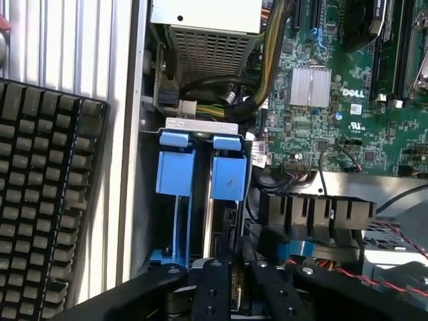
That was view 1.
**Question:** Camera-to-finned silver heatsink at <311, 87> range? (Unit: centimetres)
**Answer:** 29

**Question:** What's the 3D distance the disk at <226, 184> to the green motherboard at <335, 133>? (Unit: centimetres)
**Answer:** 20

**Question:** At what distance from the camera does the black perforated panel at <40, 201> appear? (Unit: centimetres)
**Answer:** 29

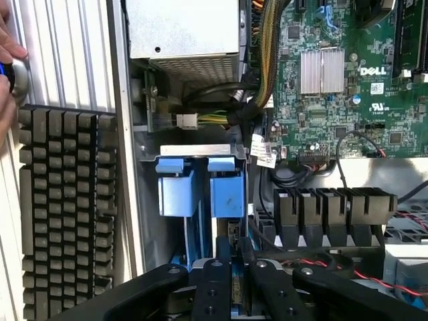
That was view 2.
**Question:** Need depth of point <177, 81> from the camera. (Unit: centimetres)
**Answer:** 21

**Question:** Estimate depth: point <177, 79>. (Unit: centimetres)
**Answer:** 21

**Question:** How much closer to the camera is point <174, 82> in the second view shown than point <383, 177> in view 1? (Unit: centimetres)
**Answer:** 12

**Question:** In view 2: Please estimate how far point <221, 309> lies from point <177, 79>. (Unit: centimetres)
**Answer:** 18

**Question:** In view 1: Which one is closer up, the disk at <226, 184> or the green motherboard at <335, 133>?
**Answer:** disk

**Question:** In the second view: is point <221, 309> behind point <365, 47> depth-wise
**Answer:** no

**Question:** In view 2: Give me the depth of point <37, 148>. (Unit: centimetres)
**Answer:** 31

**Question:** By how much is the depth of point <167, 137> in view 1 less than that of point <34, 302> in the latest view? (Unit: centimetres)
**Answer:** 19

